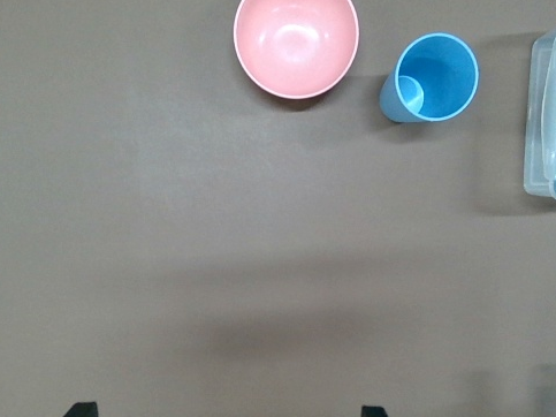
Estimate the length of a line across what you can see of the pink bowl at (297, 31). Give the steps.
True size ≈ 13.5 cm
Edges: (234, 36), (358, 36)
Size in pixels = 358 - 234 = 124 px
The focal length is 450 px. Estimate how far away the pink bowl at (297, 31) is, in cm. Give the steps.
Depth = focal length × true size / size in pixels = 450 × 13.5 / 124 = 49.0 cm
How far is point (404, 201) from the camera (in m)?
0.56
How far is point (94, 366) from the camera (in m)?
0.58
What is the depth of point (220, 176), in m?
0.55
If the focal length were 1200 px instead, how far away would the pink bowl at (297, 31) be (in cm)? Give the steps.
Depth = focal length × true size / size in pixels = 1200 × 13.5 / 124 = 130.6 cm
